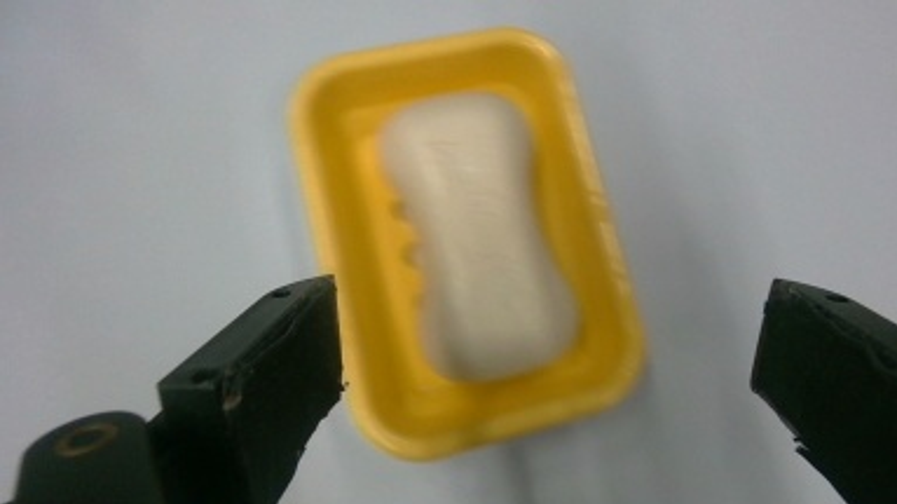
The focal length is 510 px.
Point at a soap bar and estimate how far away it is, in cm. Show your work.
Pixel: (457, 146)
Endpoints: (448, 94), (509, 374)
Size in the image = sqrt((509 - 448)^2 + (374 - 94)^2) = 287 px
True size ≈ 8.9 cm
Distance = focal length * true size / size in the image = 510 * 8.9 / 287 = 15.8 cm
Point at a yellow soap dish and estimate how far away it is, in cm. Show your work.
Pixel: (429, 416)
Endpoints: (410, 45), (513, 434)
Size in the image = sqrt((513 - 410)^2 + (434 - 45)^2) = 402 px
True size ≈ 12.8 cm
Distance = focal length * true size / size in the image = 510 * 12.8 / 402 = 16.2 cm
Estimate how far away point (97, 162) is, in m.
0.183
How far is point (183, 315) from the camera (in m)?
0.180
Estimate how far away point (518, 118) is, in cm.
16.5
